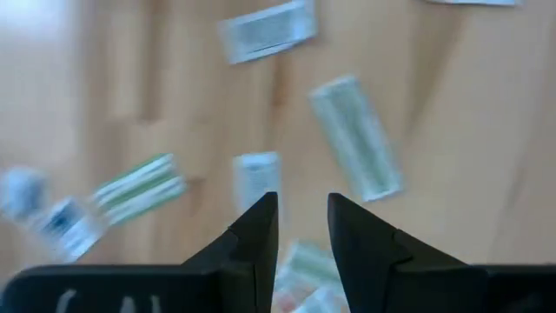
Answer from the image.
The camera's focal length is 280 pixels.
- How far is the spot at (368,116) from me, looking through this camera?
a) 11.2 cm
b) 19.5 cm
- b
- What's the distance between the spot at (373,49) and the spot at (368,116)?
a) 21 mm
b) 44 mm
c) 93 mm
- b
